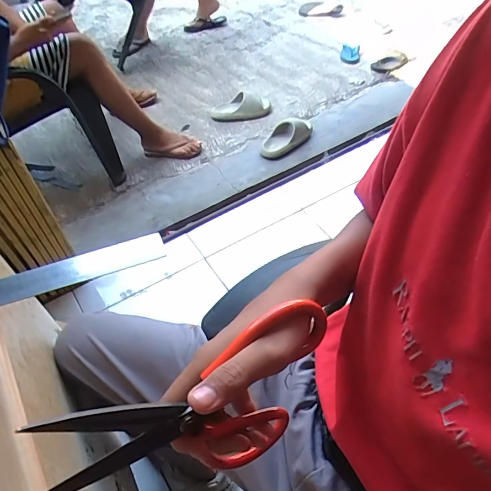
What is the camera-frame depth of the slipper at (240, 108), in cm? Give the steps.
Opposite edges: (210, 112), (271, 107)
Real span across the view ≈ 26.9 cm
Span in pixels = √((271 - 210)² + (112 - 107)²) = 61 px
Focal length ≈ 390 px
Distance = focal length · real span / span in pixels = 390 · 26.9 / 61 = 172.0 cm
